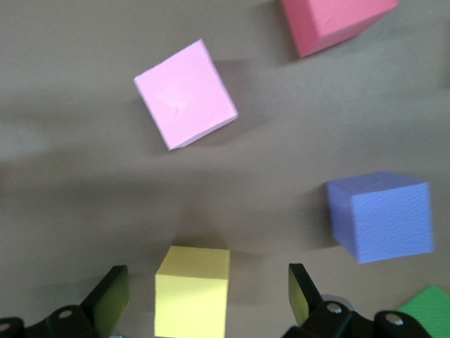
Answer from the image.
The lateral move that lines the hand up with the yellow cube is 19 mm to the left.
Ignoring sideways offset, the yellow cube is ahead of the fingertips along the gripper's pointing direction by 60 mm.
